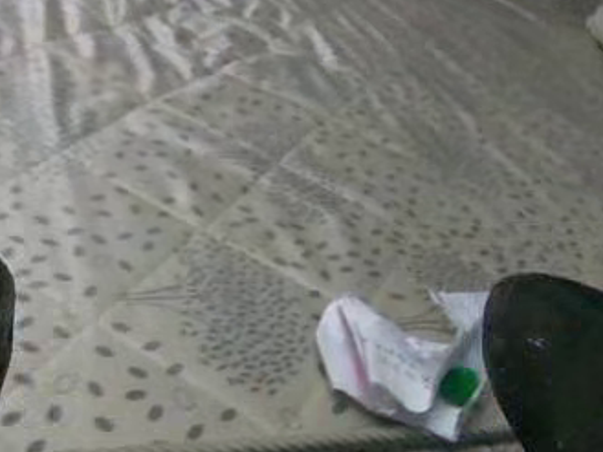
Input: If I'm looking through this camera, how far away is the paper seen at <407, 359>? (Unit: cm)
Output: 34.2
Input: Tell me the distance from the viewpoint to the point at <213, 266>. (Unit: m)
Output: 0.386
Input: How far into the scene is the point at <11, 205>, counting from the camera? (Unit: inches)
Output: 14.7
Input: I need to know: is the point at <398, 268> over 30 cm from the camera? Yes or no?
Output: Yes
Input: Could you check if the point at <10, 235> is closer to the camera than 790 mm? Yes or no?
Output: Yes
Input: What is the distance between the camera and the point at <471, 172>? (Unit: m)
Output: 0.575
